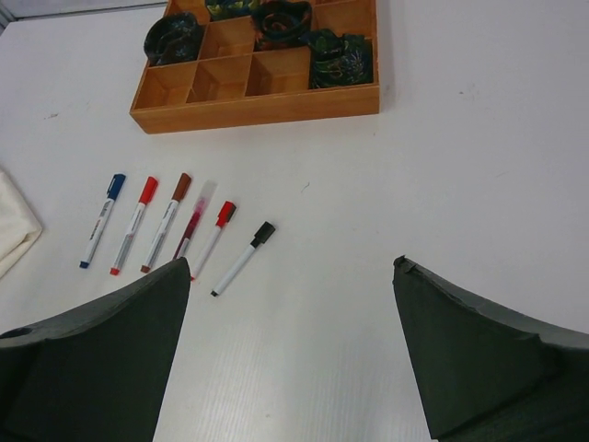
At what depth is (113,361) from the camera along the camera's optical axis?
87mm

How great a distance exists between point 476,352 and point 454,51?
51.7cm

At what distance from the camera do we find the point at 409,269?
0.128m

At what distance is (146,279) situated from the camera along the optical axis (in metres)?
0.115

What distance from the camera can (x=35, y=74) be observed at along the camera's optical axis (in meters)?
0.672

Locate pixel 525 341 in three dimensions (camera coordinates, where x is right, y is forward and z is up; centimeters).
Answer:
(4.3, 6.6, -2.2)

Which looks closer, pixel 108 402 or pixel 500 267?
pixel 108 402

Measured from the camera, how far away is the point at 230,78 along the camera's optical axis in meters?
0.537

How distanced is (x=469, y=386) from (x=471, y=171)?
372 mm

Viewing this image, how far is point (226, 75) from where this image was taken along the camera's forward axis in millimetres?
532

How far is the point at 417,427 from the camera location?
12.36 inches

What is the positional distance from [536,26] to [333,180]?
1.155ft

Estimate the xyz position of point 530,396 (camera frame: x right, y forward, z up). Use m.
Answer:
(0.042, 0.064, -0.031)

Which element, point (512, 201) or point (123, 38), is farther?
point (123, 38)

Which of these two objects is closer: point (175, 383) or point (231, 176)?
point (175, 383)

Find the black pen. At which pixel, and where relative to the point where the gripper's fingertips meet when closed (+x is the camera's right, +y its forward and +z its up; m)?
(241,258), offset (-0.059, 0.266, -0.025)

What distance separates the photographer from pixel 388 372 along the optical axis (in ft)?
1.106

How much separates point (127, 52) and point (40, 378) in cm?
71.9
